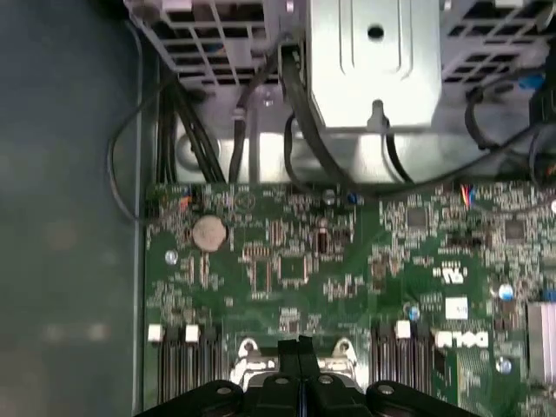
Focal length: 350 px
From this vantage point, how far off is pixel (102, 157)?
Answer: Approx. 16.4 cm.
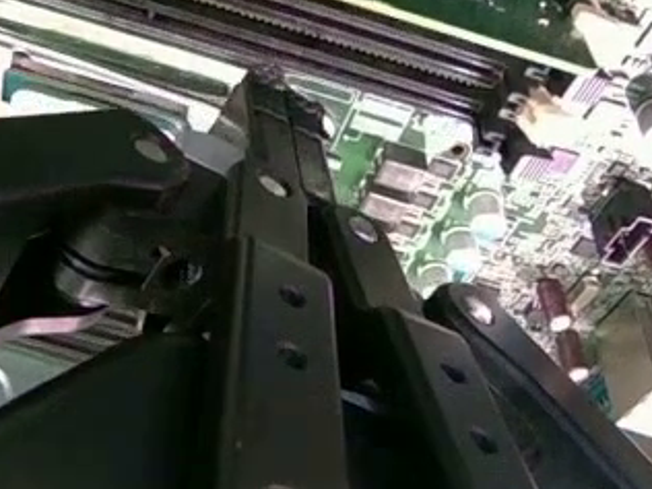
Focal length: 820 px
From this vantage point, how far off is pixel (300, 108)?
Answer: Approx. 15.4 cm.
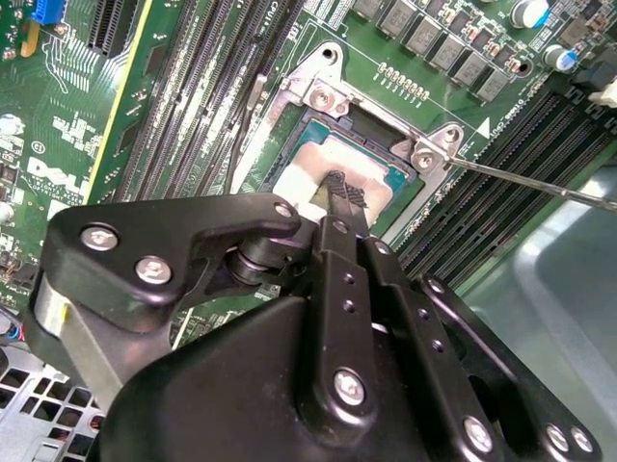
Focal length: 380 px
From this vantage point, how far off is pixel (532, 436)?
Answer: Approx. 7.8 cm.
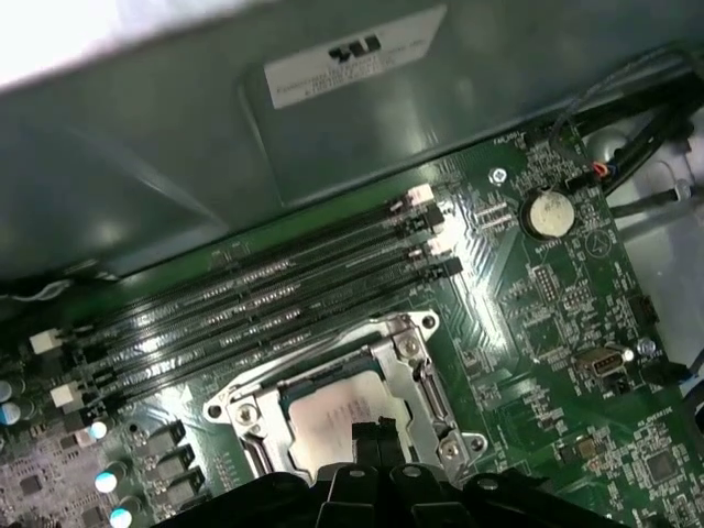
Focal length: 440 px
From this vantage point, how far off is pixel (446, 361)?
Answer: Approx. 18.4 cm.
